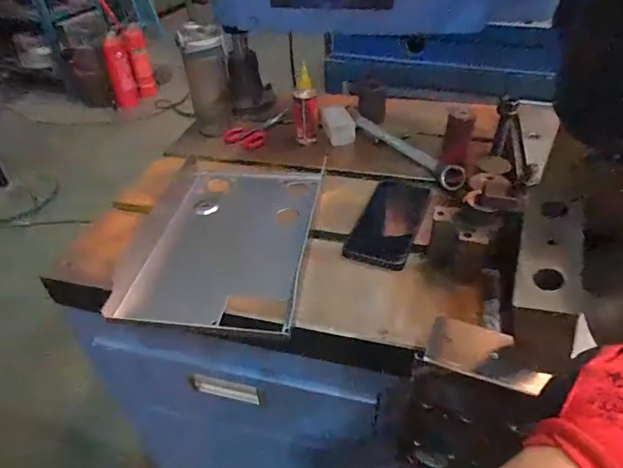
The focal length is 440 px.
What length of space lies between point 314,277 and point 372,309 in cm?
7.6

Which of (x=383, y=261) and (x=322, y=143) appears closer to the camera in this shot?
(x=383, y=261)

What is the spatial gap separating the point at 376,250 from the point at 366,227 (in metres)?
0.045

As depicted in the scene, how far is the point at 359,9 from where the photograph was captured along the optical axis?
0.734 m

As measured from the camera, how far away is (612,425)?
26.0 cm

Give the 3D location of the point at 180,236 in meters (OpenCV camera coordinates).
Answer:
(-0.181, 0.004, 0.615)

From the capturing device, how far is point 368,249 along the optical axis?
556 millimetres

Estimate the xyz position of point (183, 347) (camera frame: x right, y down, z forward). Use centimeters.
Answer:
(-16.6, 14.7, 57.1)

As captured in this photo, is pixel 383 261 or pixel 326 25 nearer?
pixel 383 261

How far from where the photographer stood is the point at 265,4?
29.07 inches

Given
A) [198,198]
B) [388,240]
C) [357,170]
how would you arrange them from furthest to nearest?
[357,170]
[198,198]
[388,240]

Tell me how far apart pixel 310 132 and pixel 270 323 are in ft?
1.278

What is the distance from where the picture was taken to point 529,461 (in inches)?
10.75

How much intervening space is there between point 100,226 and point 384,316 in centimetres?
41.9

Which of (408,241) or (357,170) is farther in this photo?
(357,170)

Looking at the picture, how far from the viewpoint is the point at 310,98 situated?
2.398ft

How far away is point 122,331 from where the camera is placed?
581 mm

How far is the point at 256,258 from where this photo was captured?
27.05 inches

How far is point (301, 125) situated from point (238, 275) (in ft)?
0.926

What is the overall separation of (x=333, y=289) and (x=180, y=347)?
0.224m

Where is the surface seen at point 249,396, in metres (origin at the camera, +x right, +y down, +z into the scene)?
(-0.082, 0.215, 0.588)

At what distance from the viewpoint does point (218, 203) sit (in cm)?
66.4

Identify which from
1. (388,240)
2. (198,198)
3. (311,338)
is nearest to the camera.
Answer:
(311,338)
